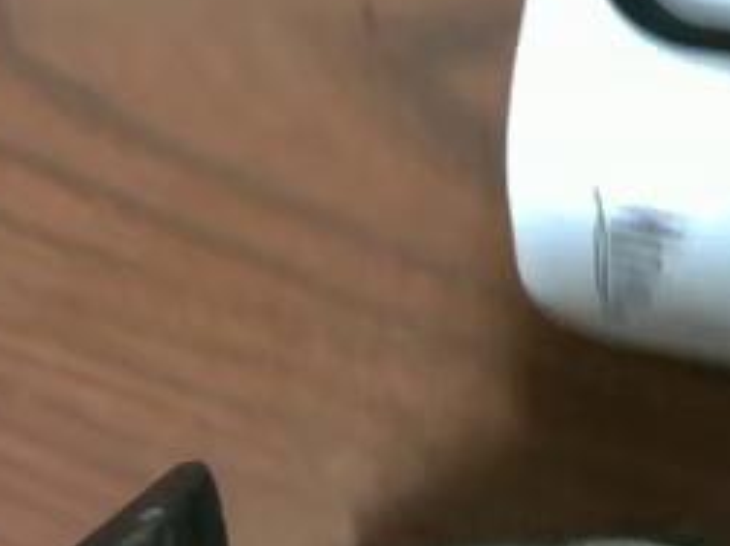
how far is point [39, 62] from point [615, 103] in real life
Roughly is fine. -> 0.15 m.
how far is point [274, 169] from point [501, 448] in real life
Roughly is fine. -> 0.07 m.
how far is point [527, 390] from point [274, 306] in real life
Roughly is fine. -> 0.05 m.
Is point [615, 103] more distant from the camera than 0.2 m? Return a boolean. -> False
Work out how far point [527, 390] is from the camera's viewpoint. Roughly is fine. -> 0.17 m.
